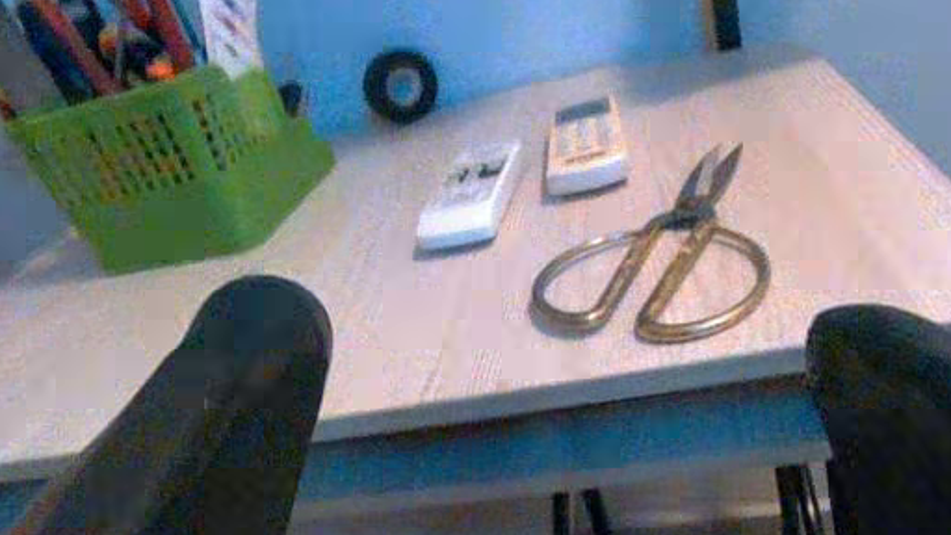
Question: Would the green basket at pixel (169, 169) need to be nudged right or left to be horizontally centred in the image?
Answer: right

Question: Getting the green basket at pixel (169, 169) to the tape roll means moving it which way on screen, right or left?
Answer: right

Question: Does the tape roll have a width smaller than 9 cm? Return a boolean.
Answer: true

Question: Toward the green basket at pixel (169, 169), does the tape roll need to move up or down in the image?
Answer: down

